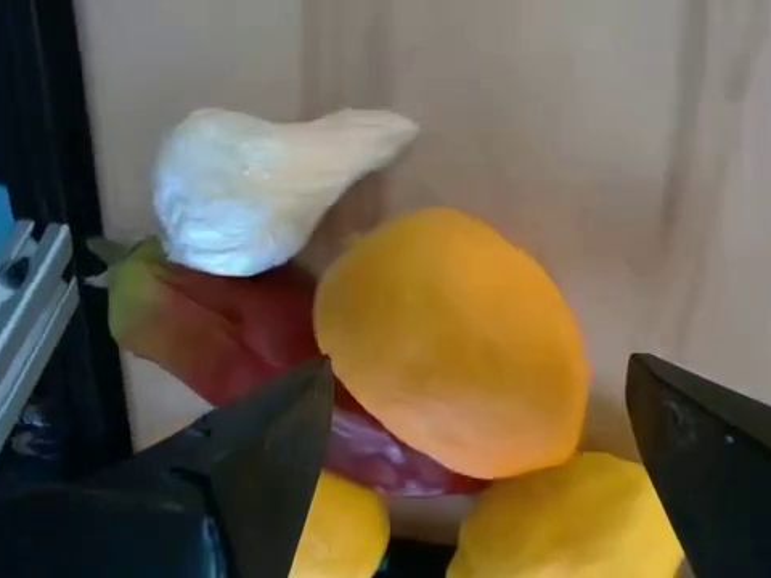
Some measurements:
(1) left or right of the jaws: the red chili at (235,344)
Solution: left
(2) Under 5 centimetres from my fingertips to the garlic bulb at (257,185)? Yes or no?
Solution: no
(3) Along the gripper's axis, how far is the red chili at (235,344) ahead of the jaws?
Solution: 1.0 inches
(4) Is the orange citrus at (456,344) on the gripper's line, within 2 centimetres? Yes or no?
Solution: yes
